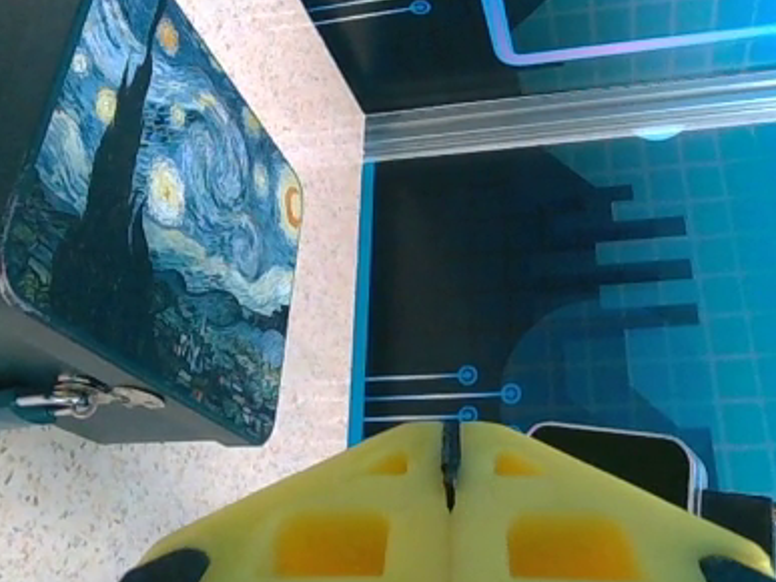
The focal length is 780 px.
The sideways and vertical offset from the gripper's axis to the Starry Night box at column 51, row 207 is 10.7cm to the left and 2.7cm down.
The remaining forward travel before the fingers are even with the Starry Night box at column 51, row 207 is 11.1cm.
